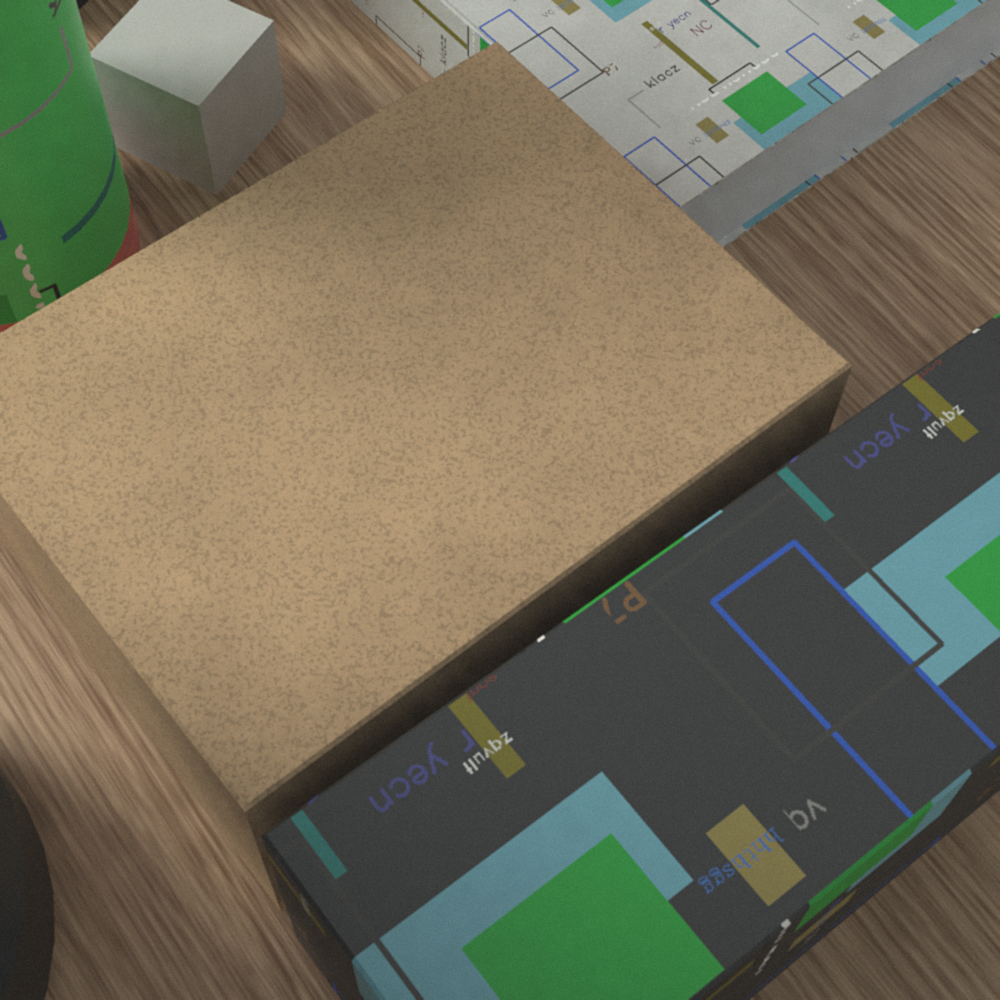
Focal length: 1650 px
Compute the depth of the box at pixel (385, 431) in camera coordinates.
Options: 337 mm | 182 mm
337 mm

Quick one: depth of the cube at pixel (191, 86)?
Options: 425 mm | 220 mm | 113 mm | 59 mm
425 mm

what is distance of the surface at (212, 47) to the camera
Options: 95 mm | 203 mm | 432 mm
432 mm

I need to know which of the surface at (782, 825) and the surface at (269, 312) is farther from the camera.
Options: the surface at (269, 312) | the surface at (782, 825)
the surface at (269, 312)

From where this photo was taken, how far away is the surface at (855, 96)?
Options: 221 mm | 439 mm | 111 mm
439 mm

